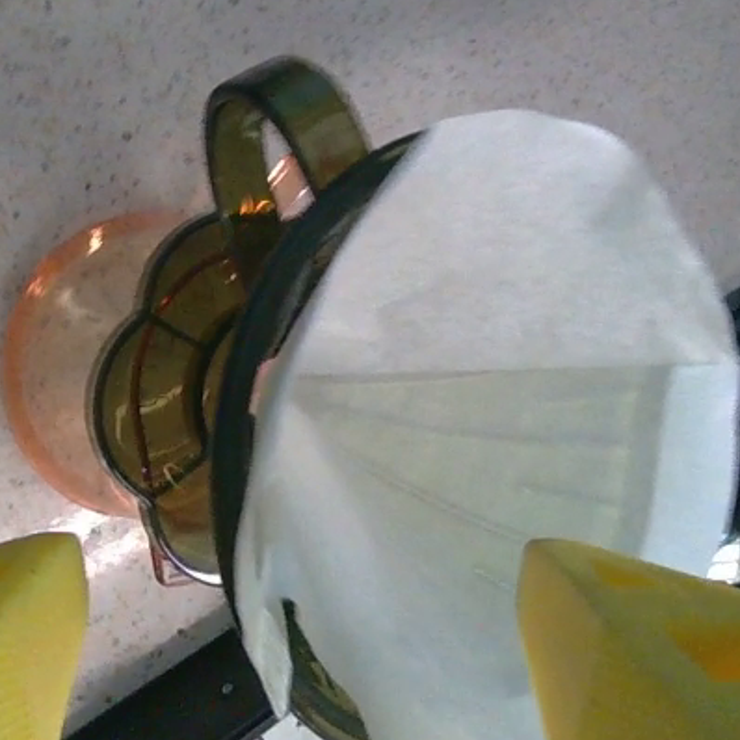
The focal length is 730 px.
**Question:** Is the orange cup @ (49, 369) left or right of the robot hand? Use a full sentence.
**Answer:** Measured against the claw, the orange cup @ (49, 369) lies left.

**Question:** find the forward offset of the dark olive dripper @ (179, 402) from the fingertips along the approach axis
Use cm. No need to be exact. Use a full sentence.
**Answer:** Looking down the gripper's axis, the fingertips are behind the dark olive dripper @ (179, 402) by 7 cm.

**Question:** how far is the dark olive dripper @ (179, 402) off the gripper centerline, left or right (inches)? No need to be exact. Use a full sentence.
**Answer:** The side-to-side move that centers the gripper on the dark olive dripper @ (179, 402) is 1 in to the left.

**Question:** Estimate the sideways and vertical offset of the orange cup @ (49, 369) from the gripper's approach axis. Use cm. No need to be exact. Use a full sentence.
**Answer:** The sideways and vertical offset from the gripper's axis to the orange cup @ (49, 369) is 8 cm to the left and 5 cm down.

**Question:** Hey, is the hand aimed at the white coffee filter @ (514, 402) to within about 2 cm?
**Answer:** No

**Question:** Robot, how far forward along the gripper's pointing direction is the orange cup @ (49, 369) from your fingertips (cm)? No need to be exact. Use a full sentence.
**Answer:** To be level with the orange cup @ (49, 369), the gripper must still advance 14 cm.

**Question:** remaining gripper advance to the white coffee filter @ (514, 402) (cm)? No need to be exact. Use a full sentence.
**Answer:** Moving straight along its axis, the tool tip reaches the level of the white coffee filter @ (514, 402) after 6 cm.

